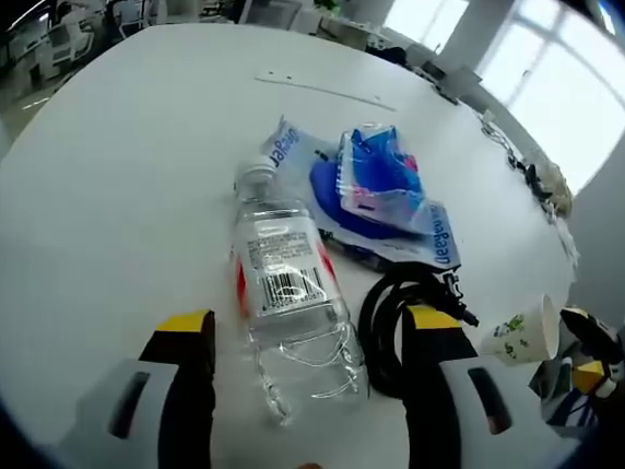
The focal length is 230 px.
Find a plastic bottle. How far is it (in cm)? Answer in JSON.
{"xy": [308, 355], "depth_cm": 13.4}
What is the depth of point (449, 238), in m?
0.197
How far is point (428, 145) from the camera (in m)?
0.377
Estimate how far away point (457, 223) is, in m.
0.265
